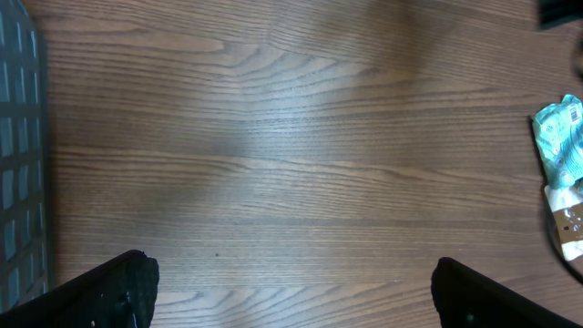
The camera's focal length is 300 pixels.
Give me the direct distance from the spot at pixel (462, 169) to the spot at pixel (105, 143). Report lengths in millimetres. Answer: 444mm
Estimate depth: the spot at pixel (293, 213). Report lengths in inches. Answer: 14.2in
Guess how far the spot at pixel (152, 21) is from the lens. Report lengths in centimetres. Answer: 29.2cm
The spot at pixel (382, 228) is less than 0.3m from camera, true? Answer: No
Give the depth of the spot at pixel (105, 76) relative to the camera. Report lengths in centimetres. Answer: 28.9cm
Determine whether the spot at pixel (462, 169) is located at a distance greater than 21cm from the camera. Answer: Yes
